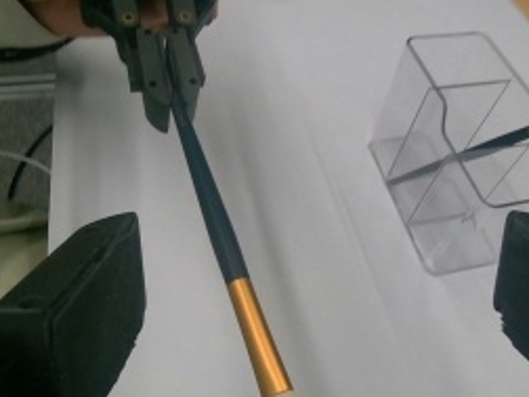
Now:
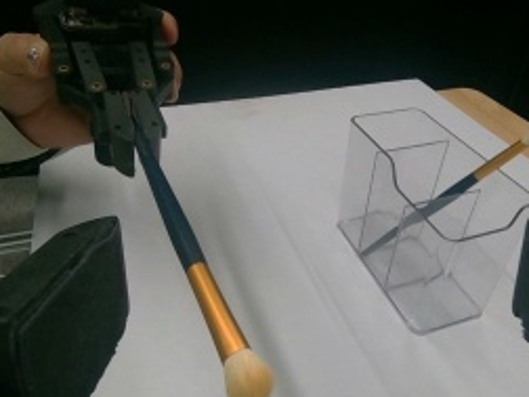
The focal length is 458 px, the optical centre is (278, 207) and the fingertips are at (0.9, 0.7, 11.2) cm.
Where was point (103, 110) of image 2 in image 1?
[135, 50]
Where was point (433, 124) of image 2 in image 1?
[495, 57]
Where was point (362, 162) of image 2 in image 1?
[409, 90]
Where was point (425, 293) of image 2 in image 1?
[446, 233]
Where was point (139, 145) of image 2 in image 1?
[176, 109]
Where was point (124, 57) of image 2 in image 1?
out of view
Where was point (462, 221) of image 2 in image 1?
[503, 168]
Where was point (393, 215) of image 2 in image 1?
[432, 146]
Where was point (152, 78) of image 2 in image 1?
[191, 8]
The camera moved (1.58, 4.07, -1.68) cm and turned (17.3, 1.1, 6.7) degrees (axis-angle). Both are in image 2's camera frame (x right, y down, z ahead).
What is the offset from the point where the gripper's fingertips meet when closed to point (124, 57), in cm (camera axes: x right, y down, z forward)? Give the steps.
In image 1: out of view, so can't triangulate
Estimated depth ≈ 26.8 cm
Right of the camera = (x - centre x) · depth / focal length = (124 - 278) · 26.8 / 458 = -9.0 cm
Down from the camera = (y - centre y) · depth / focal length = (57 - 207) · 26.8 / 458 = -8.8 cm
Offset = (right, down, depth) - fingertips = (-9.0, -8.8, 26.8) - (0.9, 0.7, 11.2) = (-9.9, -9.5, 15.6) cm
Would closing now pinch that exact spot? no
